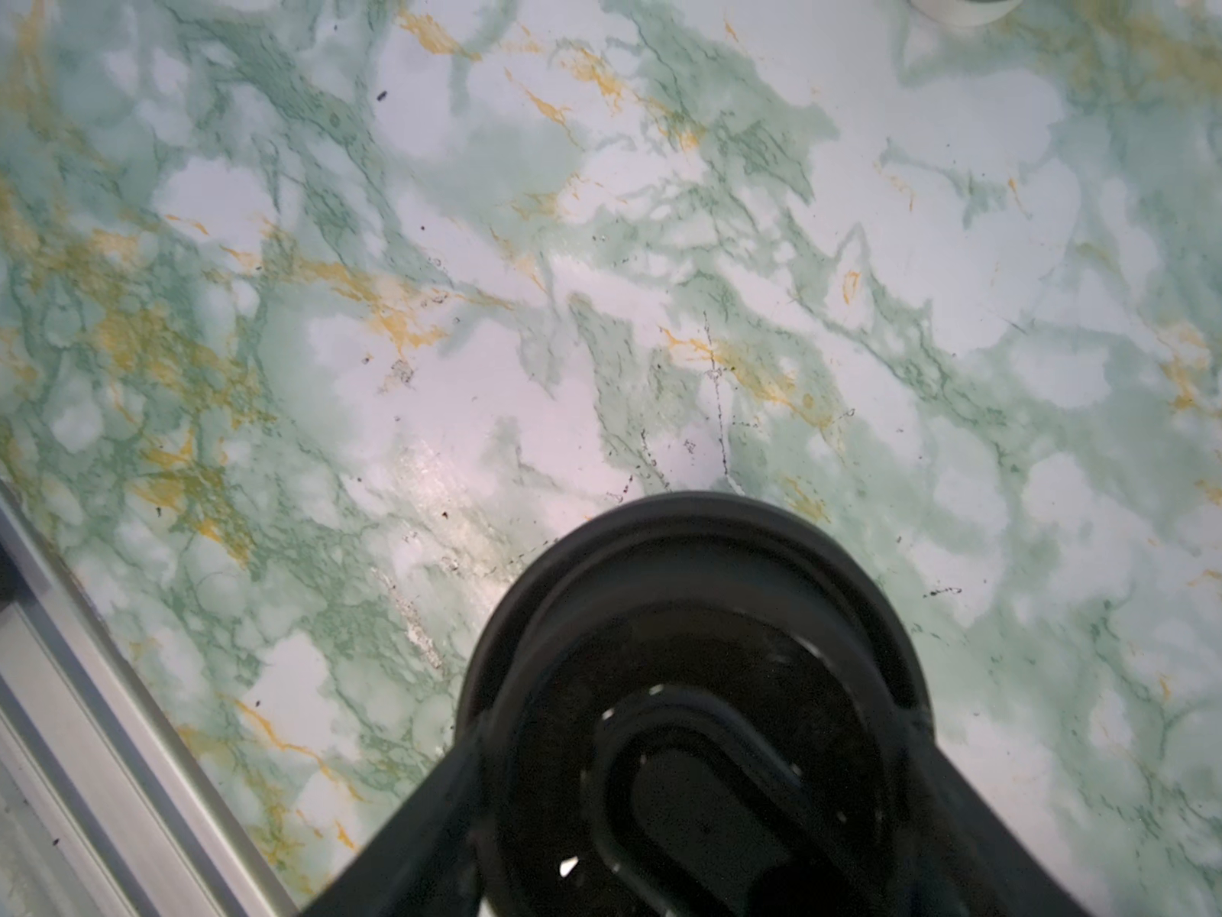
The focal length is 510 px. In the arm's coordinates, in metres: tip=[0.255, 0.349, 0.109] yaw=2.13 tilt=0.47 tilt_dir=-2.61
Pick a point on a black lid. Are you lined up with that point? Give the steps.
Black lid: at (693, 620)
Where the gripper would land: (672, 740)
Gap right in the picture: about 0.003 m
Gap up in the picture: about 0.025 m
Picture right, in the arm's axes = (cos(yaw), sin(yaw)) = (cos(2.13), sin(2.13)) = (-0.531, 0.848)
Picture up, in the arm's axes = (-sin(yaw), cos(yaw)) = (-0.848, -0.531)
Move = gap right * picture right + gap up * picture up = 0.003 * (-0.531, 0.848) + 0.025 * (-0.848, -0.531) = (-0.023, -0.011) m
Goal = tip + move = (0.255, 0.349) + (-0.023, -0.011) = (0.232, 0.338) m
Distance to move = sqrt((-0.023)^2 + (-0.011)^2) = 0.025 m
Lined up (within 0.02 m)? 0.025 >= 0.02, so no
